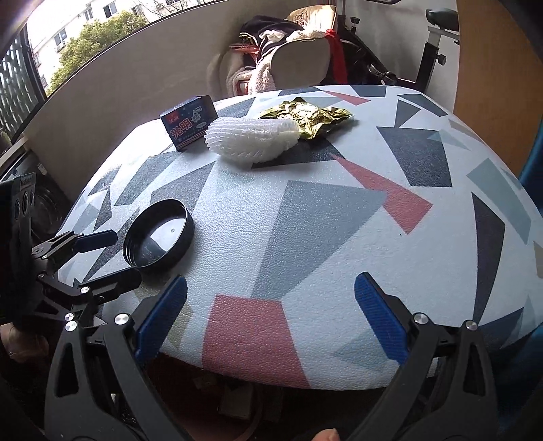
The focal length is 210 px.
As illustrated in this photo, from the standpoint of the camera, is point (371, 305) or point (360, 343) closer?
point (371, 305)

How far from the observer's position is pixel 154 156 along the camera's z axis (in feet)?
1.267

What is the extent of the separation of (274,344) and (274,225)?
0.352ft

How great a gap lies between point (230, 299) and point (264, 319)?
0.034 metres

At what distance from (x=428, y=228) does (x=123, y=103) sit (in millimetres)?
1413

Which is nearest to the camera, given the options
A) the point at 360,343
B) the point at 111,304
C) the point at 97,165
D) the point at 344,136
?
the point at 360,343

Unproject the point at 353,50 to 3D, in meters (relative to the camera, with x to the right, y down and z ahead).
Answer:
(0.439, -0.905, 0.790)

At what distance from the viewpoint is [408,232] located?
157 millimetres

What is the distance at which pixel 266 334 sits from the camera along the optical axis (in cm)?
13.5

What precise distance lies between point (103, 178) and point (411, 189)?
63.8 cm

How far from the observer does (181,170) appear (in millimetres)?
311

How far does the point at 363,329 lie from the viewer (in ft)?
0.396

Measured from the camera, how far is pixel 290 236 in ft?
0.611

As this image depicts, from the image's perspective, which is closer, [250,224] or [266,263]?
[266,263]

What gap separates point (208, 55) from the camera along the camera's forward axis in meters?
0.924

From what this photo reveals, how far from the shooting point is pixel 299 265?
16.6 centimetres

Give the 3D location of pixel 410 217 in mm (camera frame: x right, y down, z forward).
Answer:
(130, 0, 166)
